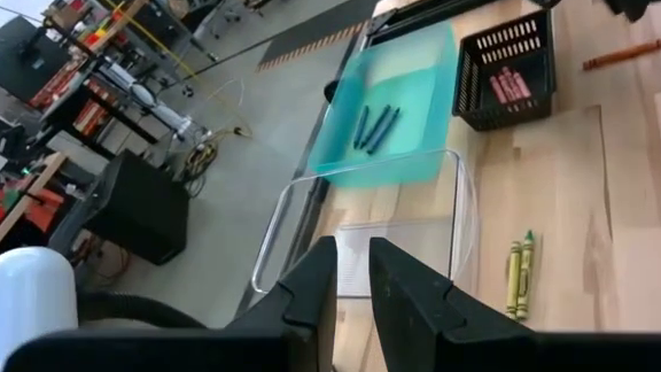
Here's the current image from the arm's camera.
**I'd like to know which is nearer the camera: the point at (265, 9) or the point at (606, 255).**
point at (606, 255)

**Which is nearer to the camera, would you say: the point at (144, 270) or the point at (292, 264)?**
point at (292, 264)

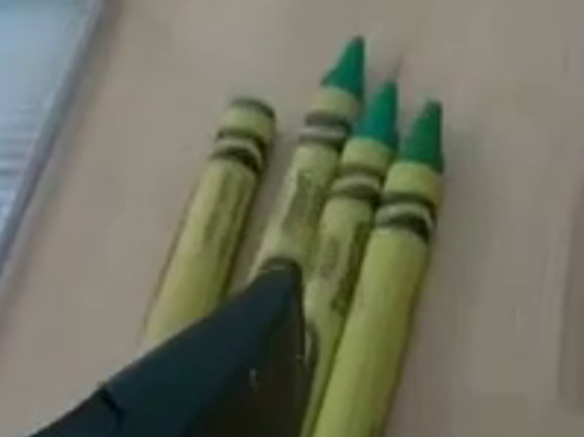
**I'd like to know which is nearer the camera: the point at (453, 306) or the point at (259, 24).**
point at (453, 306)

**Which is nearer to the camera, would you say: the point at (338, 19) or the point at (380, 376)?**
point at (380, 376)

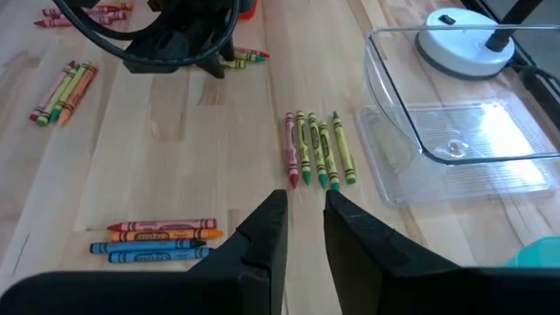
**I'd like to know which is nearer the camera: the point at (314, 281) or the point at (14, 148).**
point at (314, 281)

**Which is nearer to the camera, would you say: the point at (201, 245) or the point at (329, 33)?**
point at (201, 245)

